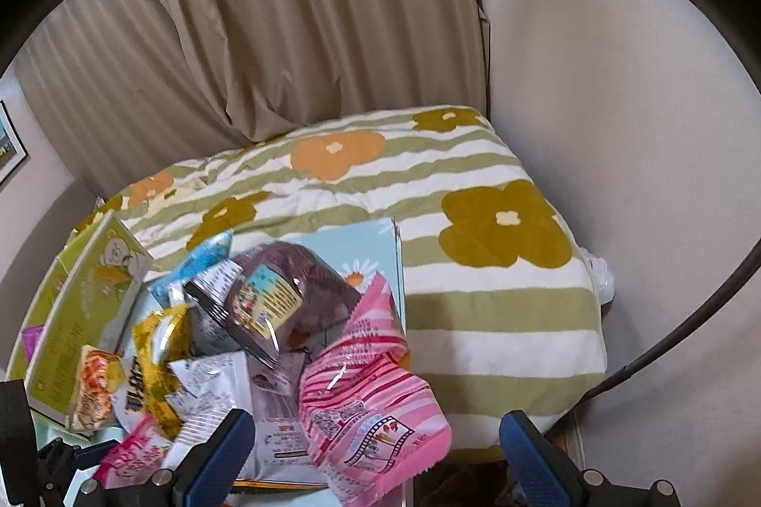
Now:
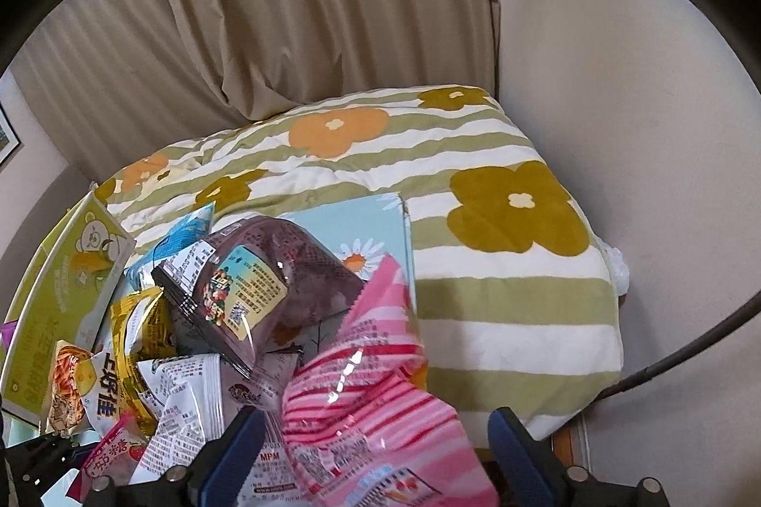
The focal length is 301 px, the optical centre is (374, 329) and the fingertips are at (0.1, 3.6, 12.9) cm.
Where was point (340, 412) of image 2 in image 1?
[345, 384]
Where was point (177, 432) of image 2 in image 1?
[211, 410]
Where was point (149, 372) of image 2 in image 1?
[182, 369]
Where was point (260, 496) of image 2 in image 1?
[279, 461]
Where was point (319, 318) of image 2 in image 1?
[325, 326]
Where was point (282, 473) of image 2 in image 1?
[296, 441]
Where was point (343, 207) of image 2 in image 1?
[344, 231]
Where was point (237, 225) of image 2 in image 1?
[258, 248]
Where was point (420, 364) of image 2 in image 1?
[404, 352]
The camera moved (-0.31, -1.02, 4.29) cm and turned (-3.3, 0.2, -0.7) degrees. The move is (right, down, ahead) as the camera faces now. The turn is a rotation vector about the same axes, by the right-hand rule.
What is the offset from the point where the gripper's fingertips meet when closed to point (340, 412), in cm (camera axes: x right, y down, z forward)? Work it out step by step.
In image 1: (345, 384)
Lens distortion: small
With the camera's turn undone = (345, 384) rotated by (3.3, -0.2, 0.7) degrees = (344, 366)
Shift in y = 366 - 412 = -46 px
Pixels from centre = 366 - 329 = 37 px
Depth = (focal length · move down - pixels from centre · move ahead) / shift = (301 · (-1.02) - 37 · 4.29) / (-46) = (-307.02 - 158.73) / (-46) = -465.75 / (-46) = 10.1 cm
Right of the camera = (x - centre x) · depth / focal length = (340 - 374) · 10.1 / 301 = -1.1 cm
Down from the camera = (y - centre y) · depth / focal length = (412 - 329) · 10.1 / 301 = 2.8 cm
From the fingertips = (right, down, depth) - fingertips = (-1.1, 2.8, 10.1) - (0.1, 3.6, 12.9) = (-1.2, -0.8, -2.8) cm
Between the fingers? maybe
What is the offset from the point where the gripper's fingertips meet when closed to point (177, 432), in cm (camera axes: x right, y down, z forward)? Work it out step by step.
In image 1: (211, 410)
Lens distortion: too large to triangulate
Depth ≈ 11.2 cm
Right of the camera ≈ -9.2 cm
Down from the camera ≈ 4.8 cm
From the fingertips = (right, down, depth) - fingertips = (-9.2, 4.8, 11.2) - (0.1, 3.6, 12.9) = (-9.3, 1.2, -1.7) cm
Between the fingers? no
